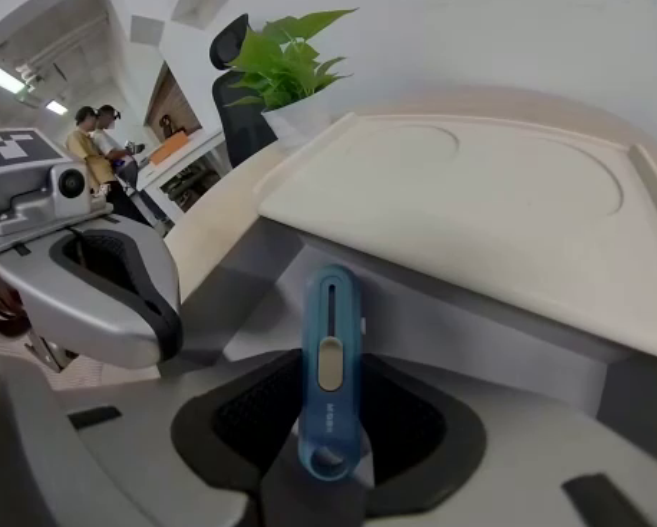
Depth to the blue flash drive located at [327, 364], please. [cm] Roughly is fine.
10 cm
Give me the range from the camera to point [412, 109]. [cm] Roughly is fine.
40 cm
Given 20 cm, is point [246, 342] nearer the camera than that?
Yes
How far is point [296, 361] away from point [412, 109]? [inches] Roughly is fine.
21 in
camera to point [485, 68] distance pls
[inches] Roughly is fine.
13 in
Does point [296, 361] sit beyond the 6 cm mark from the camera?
Yes
